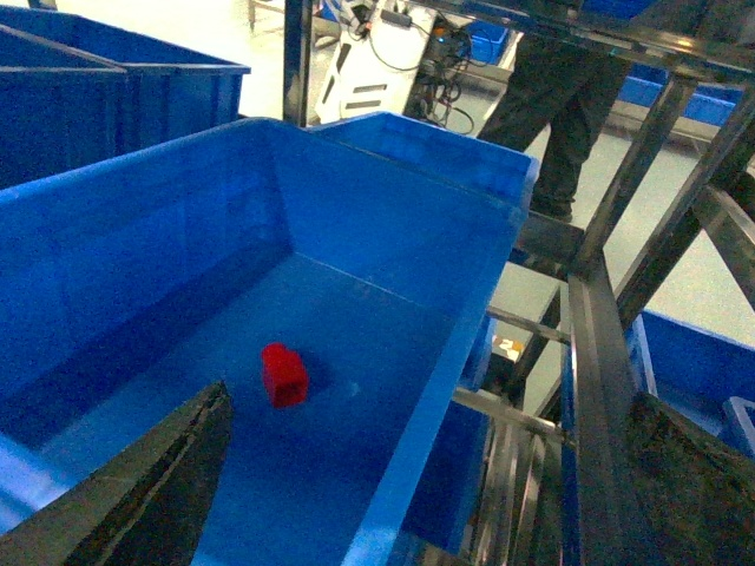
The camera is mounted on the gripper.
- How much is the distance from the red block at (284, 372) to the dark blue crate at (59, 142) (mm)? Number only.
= 507
